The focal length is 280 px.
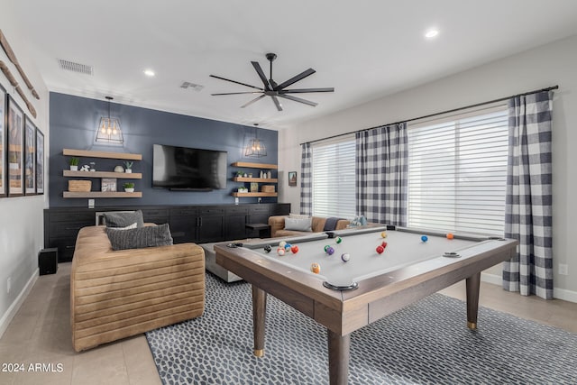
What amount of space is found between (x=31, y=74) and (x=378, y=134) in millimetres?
4944

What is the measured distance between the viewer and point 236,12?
2576 millimetres

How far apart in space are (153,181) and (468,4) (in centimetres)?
539

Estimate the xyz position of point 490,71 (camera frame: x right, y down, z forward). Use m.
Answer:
(2.58, -1.54, 3.53)

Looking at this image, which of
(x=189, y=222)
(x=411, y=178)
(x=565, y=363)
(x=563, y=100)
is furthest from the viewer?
(x=189, y=222)

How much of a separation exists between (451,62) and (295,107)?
2.71 meters

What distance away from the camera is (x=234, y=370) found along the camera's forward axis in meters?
1.79

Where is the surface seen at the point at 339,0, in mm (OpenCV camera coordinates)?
(446, -1680, 2416)

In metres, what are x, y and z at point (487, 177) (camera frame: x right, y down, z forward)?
(2.59, -0.20, 3.59)

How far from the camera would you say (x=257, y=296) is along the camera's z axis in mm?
1865

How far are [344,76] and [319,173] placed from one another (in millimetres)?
2568

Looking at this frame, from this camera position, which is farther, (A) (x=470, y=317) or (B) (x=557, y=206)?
(B) (x=557, y=206)

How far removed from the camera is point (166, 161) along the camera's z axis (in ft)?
18.3

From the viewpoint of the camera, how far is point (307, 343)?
2.12 m

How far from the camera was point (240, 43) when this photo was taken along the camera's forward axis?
3.09m

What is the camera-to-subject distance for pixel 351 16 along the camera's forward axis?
2.64m

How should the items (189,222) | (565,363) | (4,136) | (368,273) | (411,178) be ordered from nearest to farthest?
(368,273), (565,363), (4,136), (411,178), (189,222)

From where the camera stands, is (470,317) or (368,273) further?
(470,317)

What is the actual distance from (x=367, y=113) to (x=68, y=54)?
14.7 feet

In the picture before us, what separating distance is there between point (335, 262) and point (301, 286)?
61cm

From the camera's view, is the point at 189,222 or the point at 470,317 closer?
the point at 470,317

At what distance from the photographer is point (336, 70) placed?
12.4 ft

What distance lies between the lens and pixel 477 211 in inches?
145
